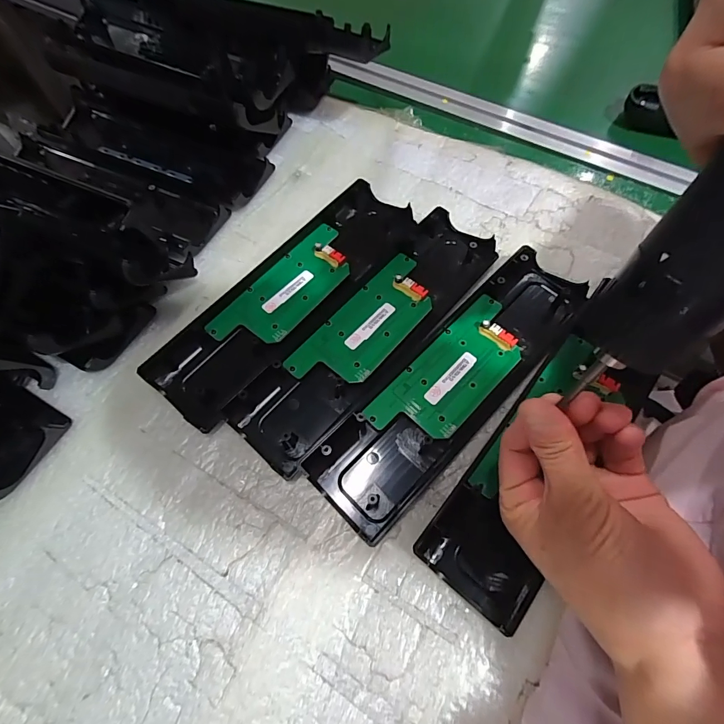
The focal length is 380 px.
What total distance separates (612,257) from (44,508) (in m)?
0.469

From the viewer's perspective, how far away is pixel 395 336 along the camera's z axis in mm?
288

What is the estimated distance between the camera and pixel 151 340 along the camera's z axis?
0.993 ft

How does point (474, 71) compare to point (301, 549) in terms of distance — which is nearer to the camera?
point (301, 549)

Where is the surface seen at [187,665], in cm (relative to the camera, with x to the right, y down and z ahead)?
(-9.7, 16.9, 21.3)

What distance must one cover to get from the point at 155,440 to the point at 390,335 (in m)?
0.184

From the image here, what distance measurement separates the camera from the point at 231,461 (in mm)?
261

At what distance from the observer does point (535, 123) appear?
41.3 centimetres

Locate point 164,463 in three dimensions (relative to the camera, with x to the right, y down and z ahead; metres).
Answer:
(-0.136, 0.070, 0.261)

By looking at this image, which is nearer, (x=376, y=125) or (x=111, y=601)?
(x=111, y=601)

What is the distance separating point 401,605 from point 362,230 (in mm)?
286

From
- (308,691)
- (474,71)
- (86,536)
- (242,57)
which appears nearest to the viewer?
(308,691)

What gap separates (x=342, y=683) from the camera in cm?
21.0

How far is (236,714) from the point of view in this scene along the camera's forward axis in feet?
0.667

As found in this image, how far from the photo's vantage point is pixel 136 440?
26.8 centimetres

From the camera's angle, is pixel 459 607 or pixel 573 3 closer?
pixel 459 607

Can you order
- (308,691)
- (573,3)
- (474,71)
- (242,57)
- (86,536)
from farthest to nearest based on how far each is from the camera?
(474,71) → (573,3) → (242,57) → (86,536) → (308,691)

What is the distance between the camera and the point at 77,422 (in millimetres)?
276

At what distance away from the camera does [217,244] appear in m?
0.345

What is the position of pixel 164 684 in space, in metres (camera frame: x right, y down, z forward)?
(-0.108, 0.177, 0.209)

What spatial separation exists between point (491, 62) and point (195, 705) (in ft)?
4.084

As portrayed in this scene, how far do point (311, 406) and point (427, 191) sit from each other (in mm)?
237

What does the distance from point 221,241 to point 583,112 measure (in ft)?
2.796
